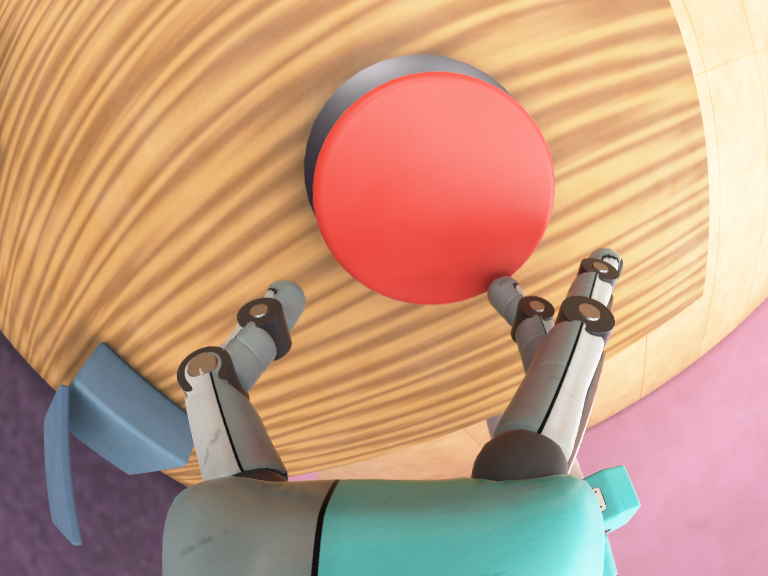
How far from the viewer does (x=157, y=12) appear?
8.8 centimetres

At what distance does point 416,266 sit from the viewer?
11.9 centimetres

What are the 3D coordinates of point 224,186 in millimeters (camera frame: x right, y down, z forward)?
(-83, -53, 146)

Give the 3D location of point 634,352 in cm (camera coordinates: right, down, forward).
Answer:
(144.9, 37.3, 142.3)

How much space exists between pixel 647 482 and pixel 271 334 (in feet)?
8.065

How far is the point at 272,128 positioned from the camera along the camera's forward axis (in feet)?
0.432

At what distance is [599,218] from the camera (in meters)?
0.158

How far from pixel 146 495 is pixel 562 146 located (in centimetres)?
63.7

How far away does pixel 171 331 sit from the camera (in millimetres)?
200

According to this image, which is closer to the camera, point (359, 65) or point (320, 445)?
point (359, 65)

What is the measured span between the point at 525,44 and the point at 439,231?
4.15 inches

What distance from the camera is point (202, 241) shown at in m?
0.162

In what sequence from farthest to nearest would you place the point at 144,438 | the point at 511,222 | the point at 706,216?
1. the point at 144,438
2. the point at 706,216
3. the point at 511,222

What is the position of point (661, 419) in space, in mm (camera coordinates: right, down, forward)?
(1959, 929, 1510)

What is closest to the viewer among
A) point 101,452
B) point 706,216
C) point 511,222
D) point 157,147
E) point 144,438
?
point 511,222

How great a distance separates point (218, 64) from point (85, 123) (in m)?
0.102

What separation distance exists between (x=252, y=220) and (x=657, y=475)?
2.503 meters

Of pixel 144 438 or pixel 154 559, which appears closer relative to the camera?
pixel 144 438

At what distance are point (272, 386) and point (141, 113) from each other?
20.9cm

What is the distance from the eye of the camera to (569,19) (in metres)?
0.098

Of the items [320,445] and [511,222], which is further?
[320,445]

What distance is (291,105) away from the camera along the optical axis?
0.126 m

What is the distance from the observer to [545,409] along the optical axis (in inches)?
1.76
